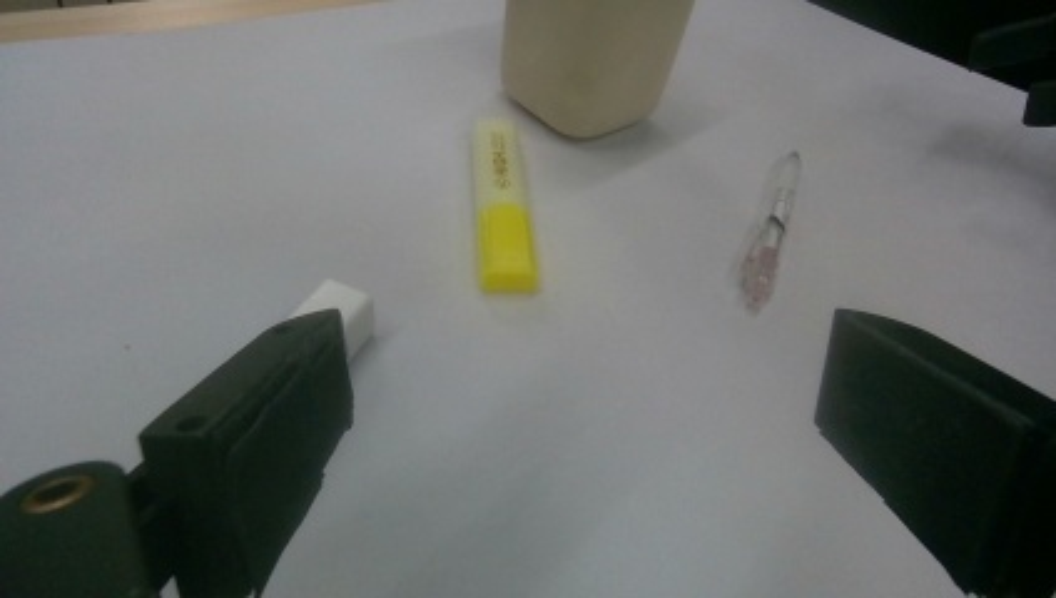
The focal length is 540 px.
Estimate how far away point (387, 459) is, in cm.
17.2
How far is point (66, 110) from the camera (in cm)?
26.3
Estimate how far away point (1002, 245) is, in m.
0.310
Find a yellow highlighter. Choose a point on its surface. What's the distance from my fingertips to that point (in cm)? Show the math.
Where the fingertips would meet: pixel (574, 335), depth ~ 11.4 cm
Yellow highlighter: pixel (506, 267), depth ~ 21.8 cm
Ahead = object depth - fingertip depth = 21.8 - 11.4 = 10.4 cm
Right of the fingertips ~ -1.8 cm
Down from the fingertips ~ -2.0 cm
Total distance = sqrt(ahead**2 + right**2 + down**2) = sqrt(10.4**2 + (-1.8)**2 + (-2.0)**2) = 10.7 cm
